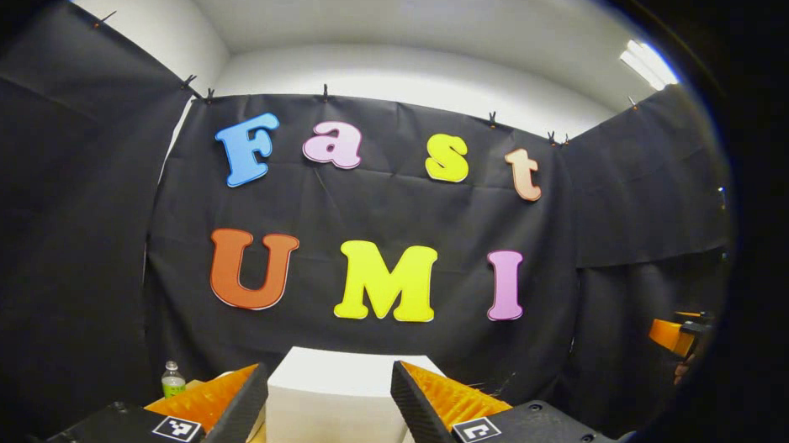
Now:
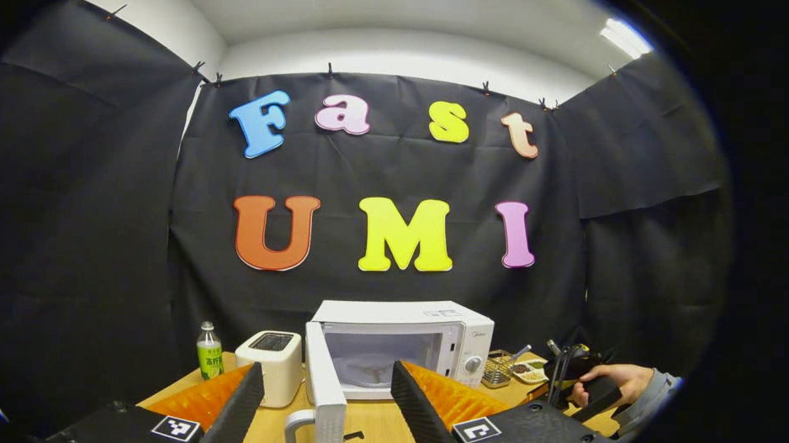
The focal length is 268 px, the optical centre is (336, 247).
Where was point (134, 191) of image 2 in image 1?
[112, 216]
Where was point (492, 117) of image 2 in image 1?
[495, 153]
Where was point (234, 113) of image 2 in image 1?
[220, 136]
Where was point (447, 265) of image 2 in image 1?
[429, 316]
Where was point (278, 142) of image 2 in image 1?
[261, 171]
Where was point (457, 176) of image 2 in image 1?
[450, 220]
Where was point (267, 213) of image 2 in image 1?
[243, 249]
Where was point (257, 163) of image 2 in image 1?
[239, 193]
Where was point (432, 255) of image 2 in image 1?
[413, 306]
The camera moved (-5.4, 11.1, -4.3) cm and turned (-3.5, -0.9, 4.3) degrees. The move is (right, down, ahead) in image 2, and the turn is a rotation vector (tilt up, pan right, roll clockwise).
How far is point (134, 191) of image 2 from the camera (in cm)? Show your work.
Match in image 1: (112, 216)
Lens distortion: too large to triangulate
Depth by eye ≈ 68.7 cm
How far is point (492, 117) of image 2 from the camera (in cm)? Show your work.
Match in image 1: (495, 153)
Lens distortion: too large to triangulate
Depth by eye ≈ 94.3 cm
